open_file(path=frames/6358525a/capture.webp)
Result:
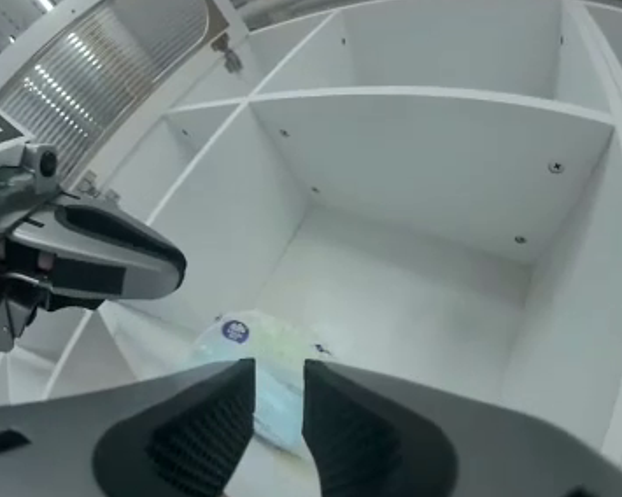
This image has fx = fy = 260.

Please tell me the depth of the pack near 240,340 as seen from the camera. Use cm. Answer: 21.7
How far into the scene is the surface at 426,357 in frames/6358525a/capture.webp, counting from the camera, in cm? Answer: 32.8
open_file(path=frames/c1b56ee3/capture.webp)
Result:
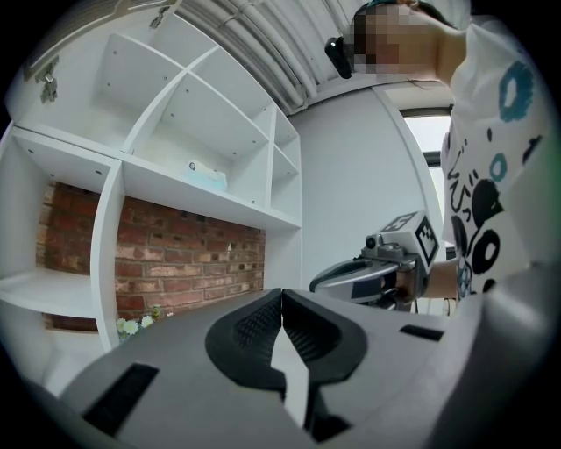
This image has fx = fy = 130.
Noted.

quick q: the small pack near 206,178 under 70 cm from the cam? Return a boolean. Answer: true
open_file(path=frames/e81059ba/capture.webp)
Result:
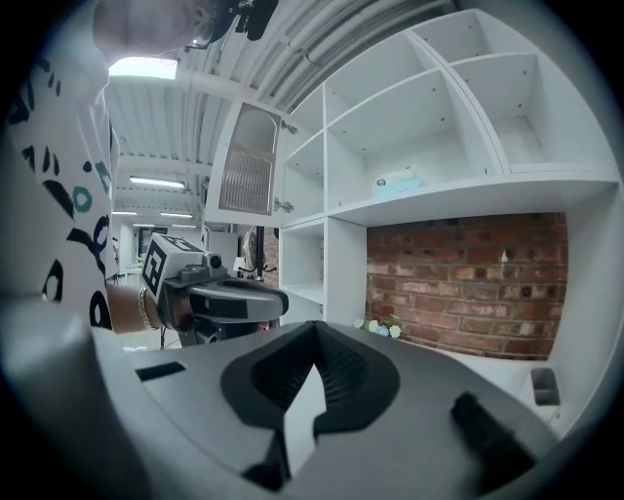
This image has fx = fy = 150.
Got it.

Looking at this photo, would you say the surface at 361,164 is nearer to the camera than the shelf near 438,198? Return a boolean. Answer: false
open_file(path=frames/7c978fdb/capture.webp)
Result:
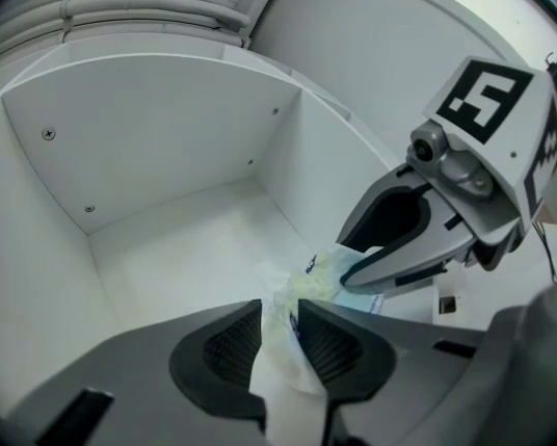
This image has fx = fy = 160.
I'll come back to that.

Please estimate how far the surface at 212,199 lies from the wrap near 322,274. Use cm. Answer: 27.8
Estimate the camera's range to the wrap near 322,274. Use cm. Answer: 12.6
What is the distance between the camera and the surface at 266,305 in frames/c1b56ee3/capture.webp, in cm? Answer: 8.8
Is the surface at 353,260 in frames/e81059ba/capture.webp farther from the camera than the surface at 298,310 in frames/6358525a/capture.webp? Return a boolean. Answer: true
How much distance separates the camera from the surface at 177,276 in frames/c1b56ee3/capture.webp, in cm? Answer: 42.9
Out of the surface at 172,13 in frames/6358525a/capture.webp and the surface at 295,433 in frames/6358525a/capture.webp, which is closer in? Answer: surface at 295,433 in frames/6358525a/capture.webp
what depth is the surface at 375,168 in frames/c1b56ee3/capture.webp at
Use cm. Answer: 79.3
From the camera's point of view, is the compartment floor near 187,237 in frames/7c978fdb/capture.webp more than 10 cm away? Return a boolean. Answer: true
